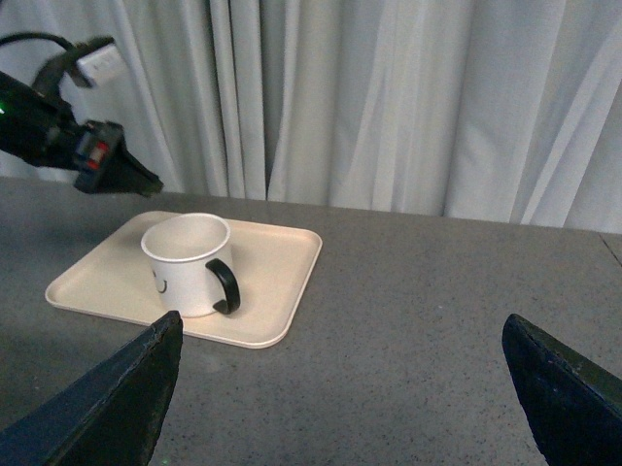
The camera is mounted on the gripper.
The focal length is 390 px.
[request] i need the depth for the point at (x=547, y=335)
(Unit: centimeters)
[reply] 8.9
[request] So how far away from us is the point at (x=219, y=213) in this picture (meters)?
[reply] 0.659
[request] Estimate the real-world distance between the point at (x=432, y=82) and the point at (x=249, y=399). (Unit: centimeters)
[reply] 46.9
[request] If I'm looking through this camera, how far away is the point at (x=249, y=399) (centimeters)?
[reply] 35.4
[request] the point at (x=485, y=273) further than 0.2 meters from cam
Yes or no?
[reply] Yes.
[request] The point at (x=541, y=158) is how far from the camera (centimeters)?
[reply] 54.2
